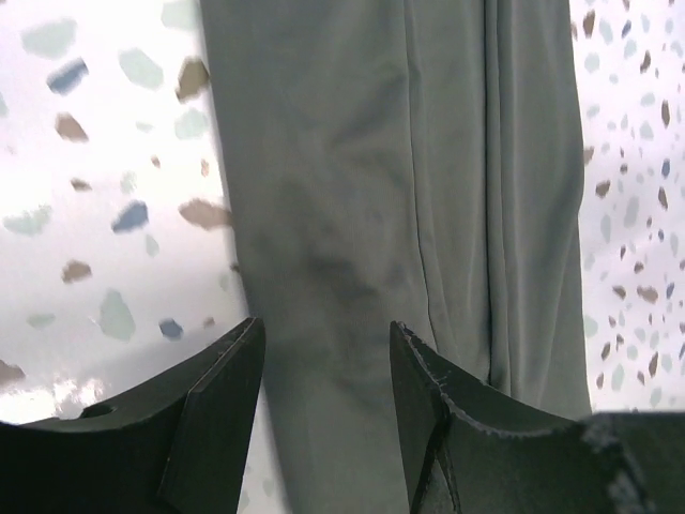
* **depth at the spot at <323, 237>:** 19.6cm.
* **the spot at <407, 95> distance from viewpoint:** 22.3cm.
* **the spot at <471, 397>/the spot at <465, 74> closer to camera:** The spot at <471, 397>.
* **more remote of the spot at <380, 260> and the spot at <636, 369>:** The spot at <636, 369>.
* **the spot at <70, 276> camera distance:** 16.0cm.
